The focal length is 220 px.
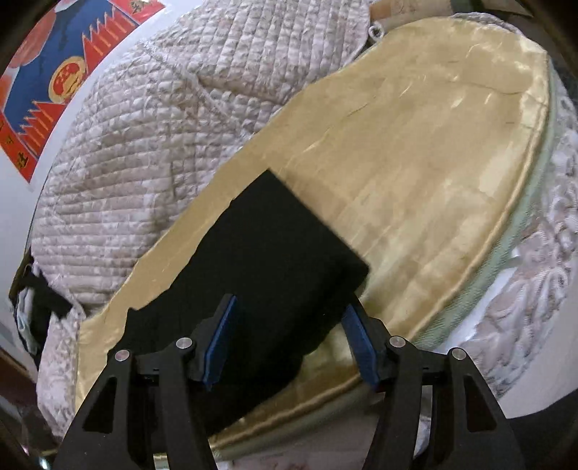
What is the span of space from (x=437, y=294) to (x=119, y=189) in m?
0.64

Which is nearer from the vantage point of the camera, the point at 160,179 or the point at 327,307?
the point at 327,307

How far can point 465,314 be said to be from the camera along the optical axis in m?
0.07

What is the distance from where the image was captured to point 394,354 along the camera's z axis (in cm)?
6.7

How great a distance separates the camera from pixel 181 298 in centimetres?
20.9

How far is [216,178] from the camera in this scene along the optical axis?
43.2cm

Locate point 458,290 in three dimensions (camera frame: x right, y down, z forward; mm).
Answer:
(78, 22, 77)

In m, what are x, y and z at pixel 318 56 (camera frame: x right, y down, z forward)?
(0.087, -0.514, 0.452)

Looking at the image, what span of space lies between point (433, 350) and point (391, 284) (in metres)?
0.04

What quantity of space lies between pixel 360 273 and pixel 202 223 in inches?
11.47

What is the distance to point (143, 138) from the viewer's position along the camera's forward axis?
0.39 m

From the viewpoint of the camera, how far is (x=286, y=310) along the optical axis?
109mm

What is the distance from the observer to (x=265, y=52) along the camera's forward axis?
40.4cm

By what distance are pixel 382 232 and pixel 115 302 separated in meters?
0.65

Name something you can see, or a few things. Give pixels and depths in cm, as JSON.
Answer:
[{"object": "pants", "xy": [275, 246], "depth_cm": 14.4}]

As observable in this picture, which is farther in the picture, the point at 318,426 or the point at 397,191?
the point at 397,191

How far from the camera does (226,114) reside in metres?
0.45

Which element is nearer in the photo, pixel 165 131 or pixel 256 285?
pixel 256 285
